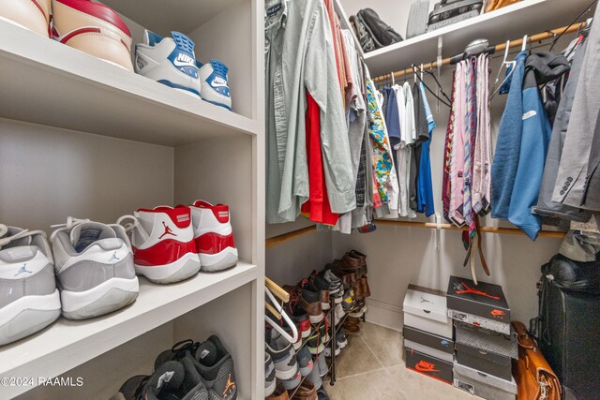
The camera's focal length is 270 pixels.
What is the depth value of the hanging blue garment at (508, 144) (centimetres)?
93.5 cm.
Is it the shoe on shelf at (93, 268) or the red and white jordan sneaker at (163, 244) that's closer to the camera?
The shoe on shelf.
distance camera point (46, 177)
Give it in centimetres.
57.2 cm.
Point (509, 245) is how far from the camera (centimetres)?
129.5 cm.
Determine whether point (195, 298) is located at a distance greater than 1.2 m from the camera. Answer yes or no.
No.
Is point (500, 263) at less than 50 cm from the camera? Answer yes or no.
No.
